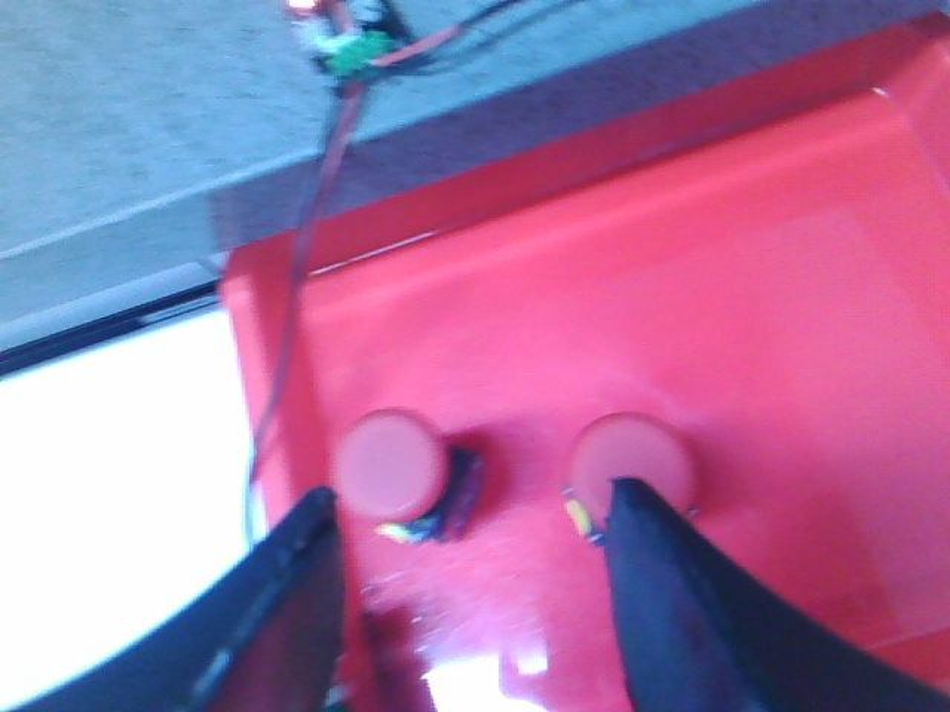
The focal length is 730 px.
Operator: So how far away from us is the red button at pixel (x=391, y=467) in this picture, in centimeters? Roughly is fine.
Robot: 23 cm from the camera.
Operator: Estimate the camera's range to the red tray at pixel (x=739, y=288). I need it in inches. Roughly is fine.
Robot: Estimated at 12 in.
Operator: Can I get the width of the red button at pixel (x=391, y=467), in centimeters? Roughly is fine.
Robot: About 4 cm across.
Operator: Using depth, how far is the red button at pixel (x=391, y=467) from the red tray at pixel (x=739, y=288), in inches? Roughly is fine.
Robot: Straight line: 7 in.
